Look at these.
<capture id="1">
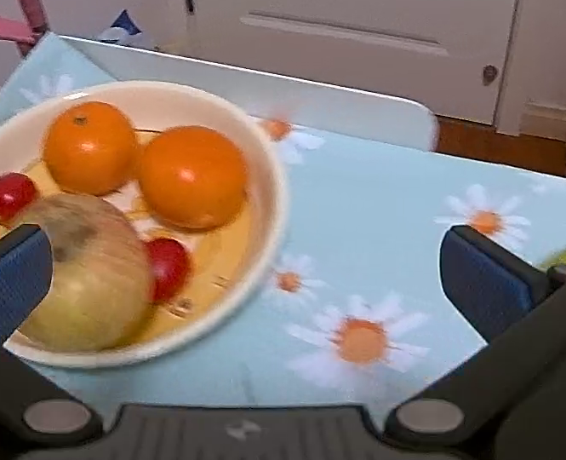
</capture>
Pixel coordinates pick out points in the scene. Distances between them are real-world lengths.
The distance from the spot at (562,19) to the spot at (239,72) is 1042 mm.
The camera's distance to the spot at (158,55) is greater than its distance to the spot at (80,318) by 145 mm.
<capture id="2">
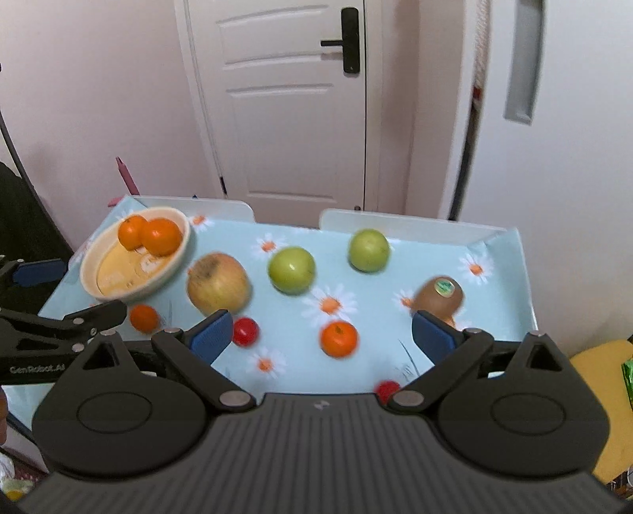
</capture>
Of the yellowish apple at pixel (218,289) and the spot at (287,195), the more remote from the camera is the spot at (287,195).
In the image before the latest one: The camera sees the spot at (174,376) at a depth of 311 mm.
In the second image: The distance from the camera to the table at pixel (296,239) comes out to 422 mm.
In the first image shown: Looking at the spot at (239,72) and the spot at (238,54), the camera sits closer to the spot at (239,72).
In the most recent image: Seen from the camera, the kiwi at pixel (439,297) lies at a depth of 291 mm.
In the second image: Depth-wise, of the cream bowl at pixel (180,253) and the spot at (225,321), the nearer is the spot at (225,321).
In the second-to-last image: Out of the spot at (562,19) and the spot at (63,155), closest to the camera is the spot at (63,155).
